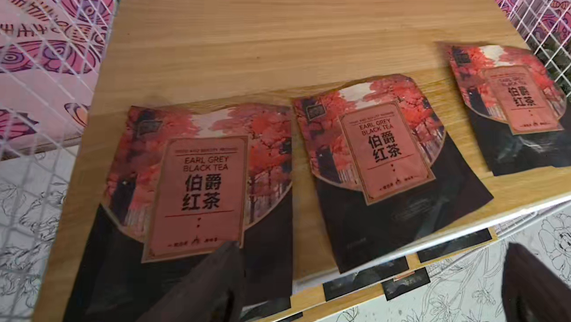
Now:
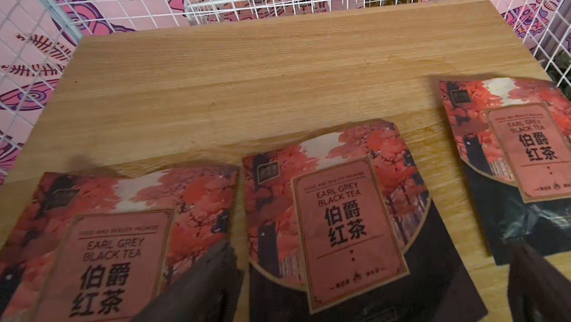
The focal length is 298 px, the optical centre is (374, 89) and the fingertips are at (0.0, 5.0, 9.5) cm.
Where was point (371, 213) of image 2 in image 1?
[403, 140]
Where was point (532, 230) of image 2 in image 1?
[518, 153]
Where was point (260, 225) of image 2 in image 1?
[317, 149]
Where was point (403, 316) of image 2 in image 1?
[434, 205]
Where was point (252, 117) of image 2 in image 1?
[295, 69]
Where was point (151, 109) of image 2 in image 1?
[204, 60]
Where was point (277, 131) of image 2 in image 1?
[318, 81]
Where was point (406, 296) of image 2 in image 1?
[435, 192]
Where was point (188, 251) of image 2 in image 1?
[264, 166]
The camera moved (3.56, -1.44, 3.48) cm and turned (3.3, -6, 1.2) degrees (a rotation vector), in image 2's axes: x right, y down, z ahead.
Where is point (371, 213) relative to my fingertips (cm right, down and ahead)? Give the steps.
In image 1: (403, 140)
Lens distortion: small
With the camera's turn undone = (403, 140) rotated by (-3.3, 6, -1.2) degrees = (437, 158)
Disparity in x = 437 − 371 = 66 px
Pixels from centre = 437 − 374 = 63 px
Depth = (focal length × move right − pixels from centre × move ahead) / disparity = (298 × 3.56 − 63 × 3.48) / 66 = (1060.88 − 219.24) / 66 = 841.64 / 66 = 12.8 cm
Right of the camera ≈ -0.1 cm
Down from the camera ≈ 4.9 cm
Offset = (right, down, depth) − fingertips = (-0.1, 4.9, 12.8) − (0.0, 5.0, 9.5) = (-0.1, -0.1, 3.3) cm
Between the fingers? no
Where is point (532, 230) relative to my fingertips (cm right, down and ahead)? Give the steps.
In image 1: (518, 153)
Lens distortion: small
With the camera's turn undone = (518, 153) rotated by (-3.3, 6, -1.2) degrees = (563, 172)
Disparity in y = 172 − 230 = -58 px
Pixels from centre = 172 − 89 = 83 px
Depth = (focal length × move down − pixels from centre × move ahead) / disparity = (298 × (-1.44) − 83 × 3.48) / (-58) = (-429.12 − 288.84) / (-58) = -717.96 / (-58) = 12.4 cm
Right of the camera ≈ 6.6 cm
Down from the camera ≈ 5.5 cm
Offset = (right, down, depth) − fingertips = (6.6, 5.5, 12.4) − (0.0, 5.0, 9.5) = (6.6, 0.5, 2.9) cm
Between the fingers? no
